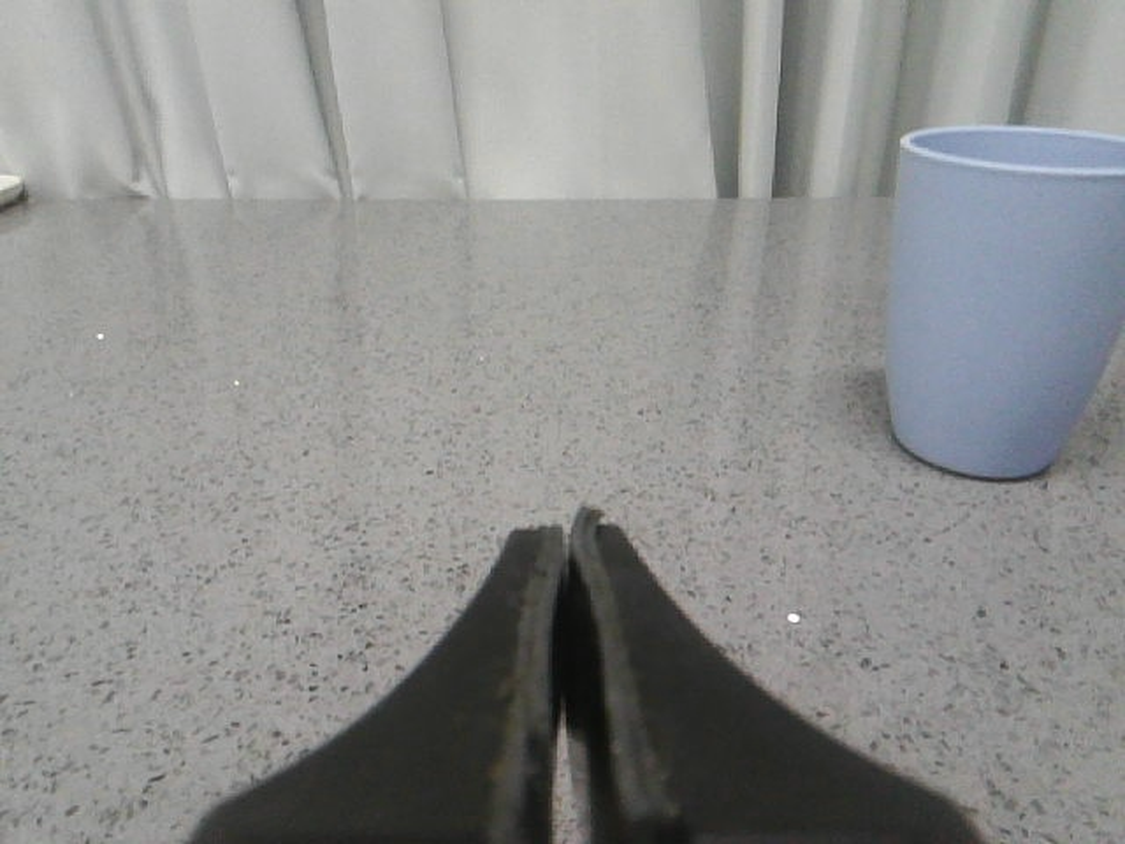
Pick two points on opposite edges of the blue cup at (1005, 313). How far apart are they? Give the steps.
Actual size ≈ 12.1 cm
Endpoints: (1005, 127), (1005, 477)
Size in pixels = 477 - 127 = 350 px
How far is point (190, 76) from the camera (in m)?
0.64
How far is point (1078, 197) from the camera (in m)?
0.24
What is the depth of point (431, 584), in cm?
24.4
